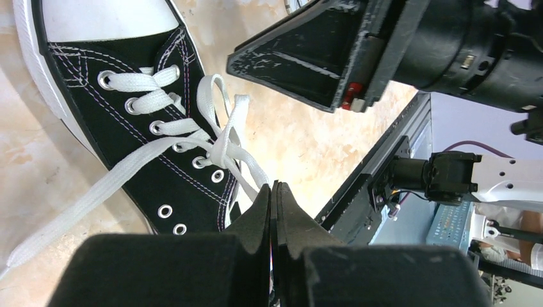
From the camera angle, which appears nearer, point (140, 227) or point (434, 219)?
point (140, 227)

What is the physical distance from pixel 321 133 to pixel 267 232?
11.26 inches

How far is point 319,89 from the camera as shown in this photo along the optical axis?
18.6 centimetres

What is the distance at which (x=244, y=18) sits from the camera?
246mm

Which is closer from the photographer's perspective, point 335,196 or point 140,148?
point 140,148

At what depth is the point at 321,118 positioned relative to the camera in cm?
35.7

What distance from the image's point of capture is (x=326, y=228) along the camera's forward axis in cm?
39.4

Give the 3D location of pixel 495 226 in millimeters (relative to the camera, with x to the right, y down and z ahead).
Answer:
(1032, 345, 1288)

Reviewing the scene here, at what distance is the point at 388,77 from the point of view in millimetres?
161

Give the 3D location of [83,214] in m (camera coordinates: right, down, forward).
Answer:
(-0.111, 0.035, 0.157)

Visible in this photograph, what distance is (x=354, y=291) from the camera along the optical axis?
0.097ft

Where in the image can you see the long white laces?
[221, 137]

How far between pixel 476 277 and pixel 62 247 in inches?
7.95

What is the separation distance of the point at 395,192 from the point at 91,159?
1.713 feet

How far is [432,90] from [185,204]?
181mm

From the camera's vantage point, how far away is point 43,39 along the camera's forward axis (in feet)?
0.405

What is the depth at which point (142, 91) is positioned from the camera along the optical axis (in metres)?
0.145

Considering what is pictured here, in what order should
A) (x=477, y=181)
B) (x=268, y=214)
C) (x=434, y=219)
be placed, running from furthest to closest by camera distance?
(x=434, y=219), (x=477, y=181), (x=268, y=214)
